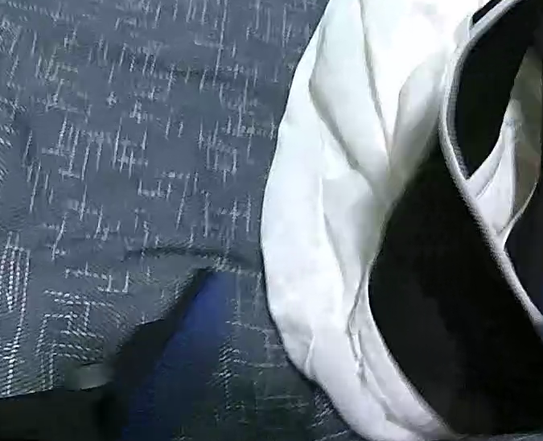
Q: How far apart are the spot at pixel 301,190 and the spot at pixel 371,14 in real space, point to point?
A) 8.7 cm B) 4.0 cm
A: A
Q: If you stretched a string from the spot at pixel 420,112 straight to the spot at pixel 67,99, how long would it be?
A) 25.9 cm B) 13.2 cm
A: B
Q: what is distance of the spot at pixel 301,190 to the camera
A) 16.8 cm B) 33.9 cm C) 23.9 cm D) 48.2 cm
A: A
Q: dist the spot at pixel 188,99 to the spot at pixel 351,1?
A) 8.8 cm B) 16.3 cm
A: A
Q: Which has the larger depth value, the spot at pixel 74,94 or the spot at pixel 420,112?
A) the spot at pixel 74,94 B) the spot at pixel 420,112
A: B
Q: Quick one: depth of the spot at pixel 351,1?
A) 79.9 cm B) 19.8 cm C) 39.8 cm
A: B
